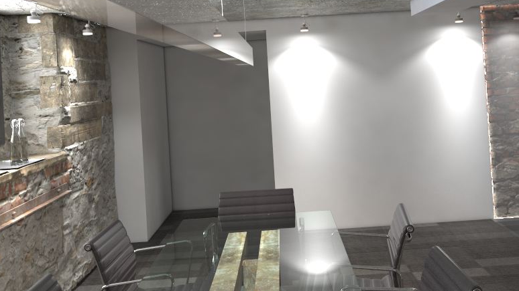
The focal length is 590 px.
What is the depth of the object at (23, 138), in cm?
400.5
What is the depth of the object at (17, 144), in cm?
391.2
